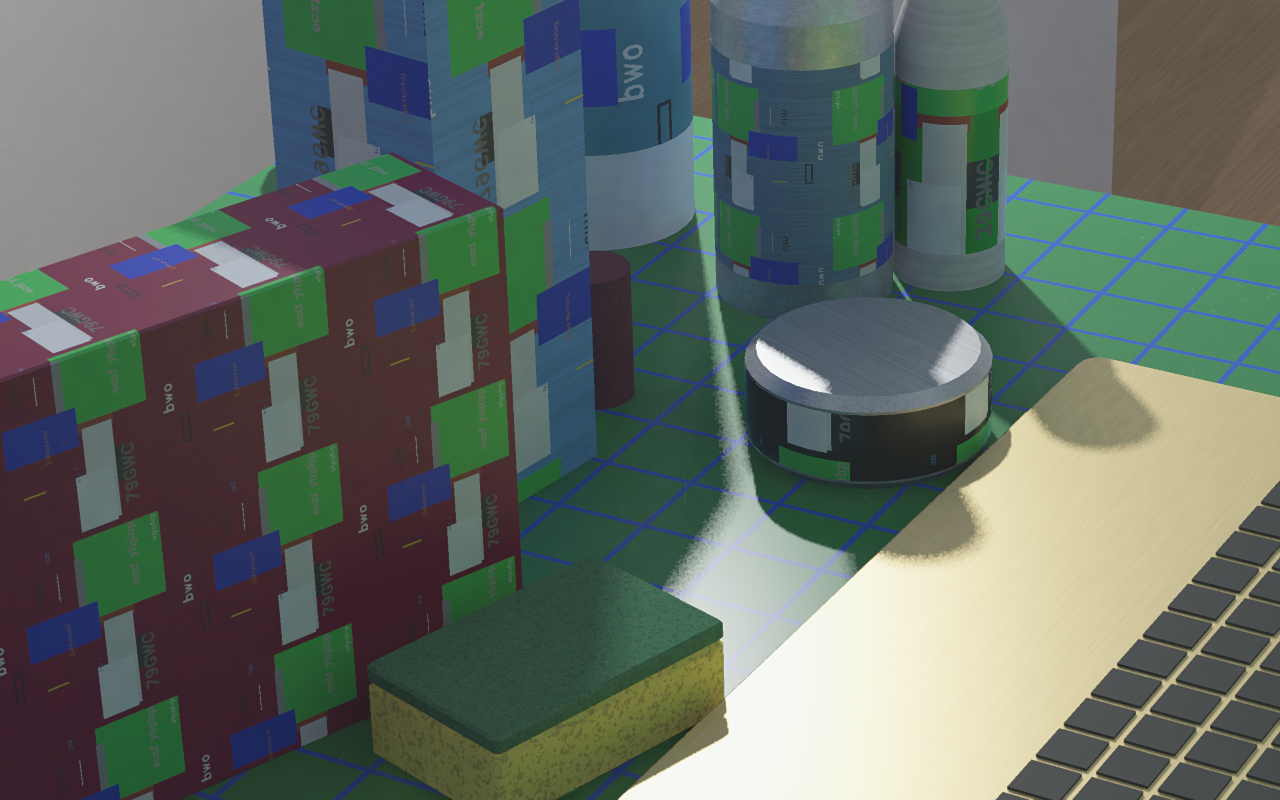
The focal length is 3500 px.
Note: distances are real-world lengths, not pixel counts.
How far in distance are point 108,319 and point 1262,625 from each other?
36.5 cm

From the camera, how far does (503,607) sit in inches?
41.64

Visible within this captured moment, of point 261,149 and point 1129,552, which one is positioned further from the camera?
point 261,149

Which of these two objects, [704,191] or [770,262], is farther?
[704,191]

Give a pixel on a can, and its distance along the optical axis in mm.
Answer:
[868,392], 1170 mm

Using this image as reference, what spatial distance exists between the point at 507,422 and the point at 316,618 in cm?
8.3

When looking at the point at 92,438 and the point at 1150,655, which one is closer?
the point at 92,438

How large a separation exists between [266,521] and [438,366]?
6.9 cm

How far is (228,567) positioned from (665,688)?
0.134 meters

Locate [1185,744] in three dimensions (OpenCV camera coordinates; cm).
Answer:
(15.8, 10.0, 101.6)

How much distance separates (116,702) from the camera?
0.998m

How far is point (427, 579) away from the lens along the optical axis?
1059mm

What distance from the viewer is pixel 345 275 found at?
998 millimetres

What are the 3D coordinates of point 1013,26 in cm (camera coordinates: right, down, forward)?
(28.1, -28.1, 263.2)

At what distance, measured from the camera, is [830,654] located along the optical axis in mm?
1066

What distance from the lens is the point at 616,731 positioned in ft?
3.371

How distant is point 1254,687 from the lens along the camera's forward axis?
1.040 meters

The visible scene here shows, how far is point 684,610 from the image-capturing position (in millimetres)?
1053
